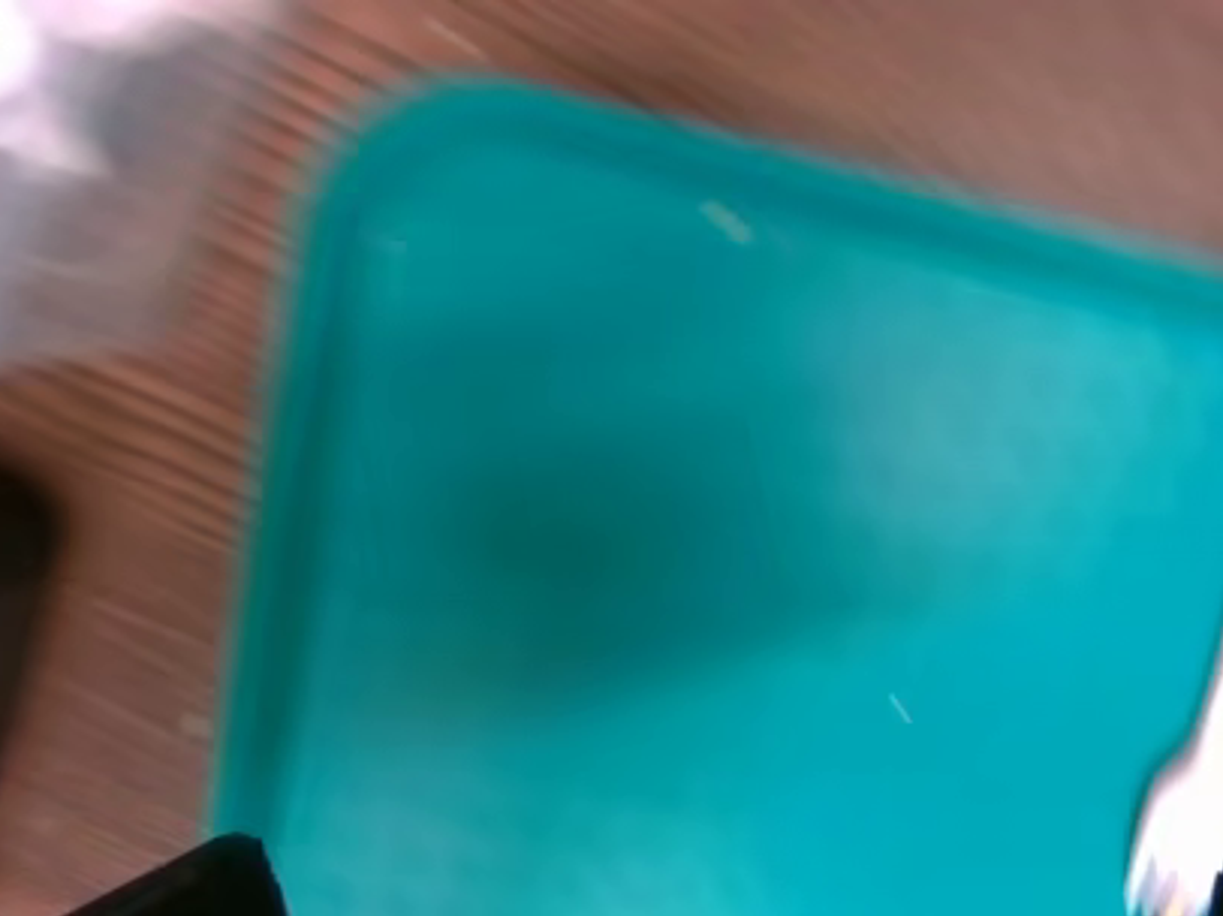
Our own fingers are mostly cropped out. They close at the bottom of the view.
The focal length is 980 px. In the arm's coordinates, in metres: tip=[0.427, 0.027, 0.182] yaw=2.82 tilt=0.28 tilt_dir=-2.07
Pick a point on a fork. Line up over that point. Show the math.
Fork: at (1188, 839)
Where the gripper would land: (712, 547)
Error right in the picture: about 0.138 m
Error up in the picture: about -0.084 m
Picture right, in the arm's axes = (cos(yaw), sin(yaw)) = (cos(2.82), sin(2.82)) = (-0.949, 0.316)
Picture up, in the arm's axes = (-sin(yaw), cos(yaw)) = (-0.316, -0.949)
Move = error right * picture right + error up * picture up = 0.138 * (-0.949, 0.316) + (-0.084) * (-0.316, -0.949) = (-0.104, 0.123) m
Goal = tip + move = (0.427, 0.027) + (-0.104, 0.123) = (0.323, 0.150) m
Length of the move = sqrt((-0.104)^2 + 0.123^2) = 0.161 m
Lined up before moving (within 0.02 m)? 0.161 >= 0.02, so no
